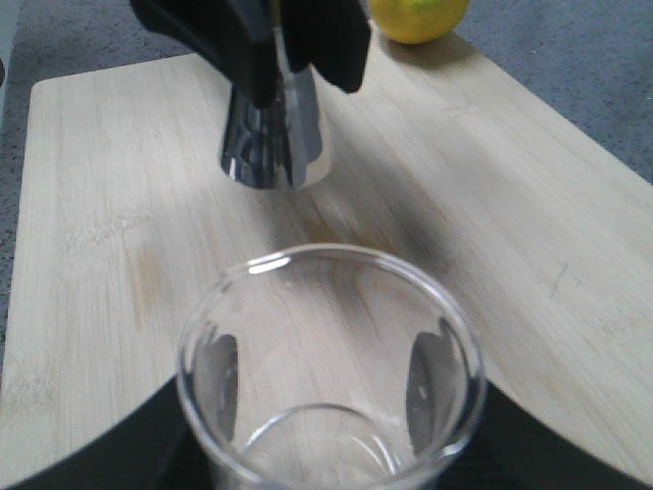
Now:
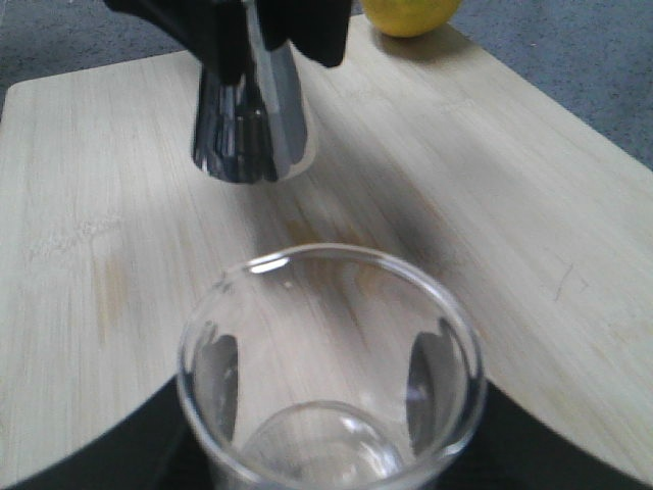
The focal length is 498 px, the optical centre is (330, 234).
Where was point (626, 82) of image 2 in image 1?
[621, 90]
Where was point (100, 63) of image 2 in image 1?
[117, 62]
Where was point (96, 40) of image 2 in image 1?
[112, 38]
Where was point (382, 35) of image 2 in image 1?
[389, 41]
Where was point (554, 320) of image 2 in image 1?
[550, 313]
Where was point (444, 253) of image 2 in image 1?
[450, 251]
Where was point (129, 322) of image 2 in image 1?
[162, 309]
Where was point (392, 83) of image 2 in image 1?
[400, 88]
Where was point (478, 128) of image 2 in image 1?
[481, 133]
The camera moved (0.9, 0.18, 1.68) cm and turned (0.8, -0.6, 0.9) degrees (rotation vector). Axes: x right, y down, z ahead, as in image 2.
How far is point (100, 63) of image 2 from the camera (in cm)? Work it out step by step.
In image 1: (117, 62)
Lens distortion: small
With the camera's turn undone = (117, 62) rotated by (-0.8, 0.6, -0.9) degrees = (122, 74)
Disparity in x = 122 - 100 = 22 px
Pixels from centre = 122 - 330 = -208 px
Depth = (focal length × move right - pixels from centre × move ahead) / disparity = (498 × 0.9 - (-208) × 1.68) / 22 = (448.2 - (-349.44)) / 22 = 797.64 / 22 = 36.3 cm
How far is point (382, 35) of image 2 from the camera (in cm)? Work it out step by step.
In image 1: (389, 41)
Lens distortion: small
With the camera's turn undone = (389, 41) rotated by (-0.8, 0.6, -0.9) degrees = (391, 48)
Disparity in y = 48 - 35 = 13 px
Pixels from centre = 48 - 234 = -186 px
Depth = (focal length × move down - pixels from centre × move ahead) / disparity = (498 × 0.18 - (-186) × 1.68) / 13 = (89.64 - (-312.48)) / 13 = 402.12 / 13 = 30.9 cm
